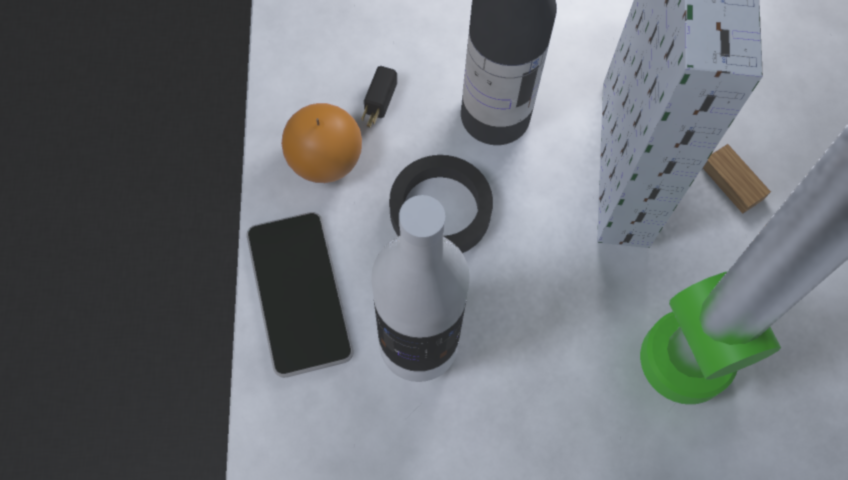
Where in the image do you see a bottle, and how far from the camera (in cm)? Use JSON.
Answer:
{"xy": [420, 294], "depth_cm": 64.7}

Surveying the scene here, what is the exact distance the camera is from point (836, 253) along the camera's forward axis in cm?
51.4

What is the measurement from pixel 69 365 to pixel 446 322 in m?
1.28

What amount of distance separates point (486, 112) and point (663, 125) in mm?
242

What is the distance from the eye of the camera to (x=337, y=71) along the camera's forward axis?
974 millimetres

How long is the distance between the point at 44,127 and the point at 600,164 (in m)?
1.44

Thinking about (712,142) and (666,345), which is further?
(666,345)

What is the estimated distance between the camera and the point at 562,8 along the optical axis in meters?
1.01

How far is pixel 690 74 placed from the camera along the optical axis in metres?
0.61

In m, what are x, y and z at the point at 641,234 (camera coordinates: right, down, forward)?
(0.213, -0.005, 0.869)

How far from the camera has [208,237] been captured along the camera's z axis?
1843 mm

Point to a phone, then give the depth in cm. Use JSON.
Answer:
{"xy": [299, 295], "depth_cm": 86.5}

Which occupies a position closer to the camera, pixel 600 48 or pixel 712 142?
pixel 712 142

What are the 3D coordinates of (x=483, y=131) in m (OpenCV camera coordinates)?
(0.062, -0.113, 0.921)

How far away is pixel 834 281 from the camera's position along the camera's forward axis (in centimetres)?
88.7

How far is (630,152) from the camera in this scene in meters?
0.77

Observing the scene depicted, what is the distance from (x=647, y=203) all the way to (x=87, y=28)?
163.6 cm

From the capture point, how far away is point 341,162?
0.87 m

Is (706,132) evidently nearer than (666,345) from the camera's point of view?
Yes
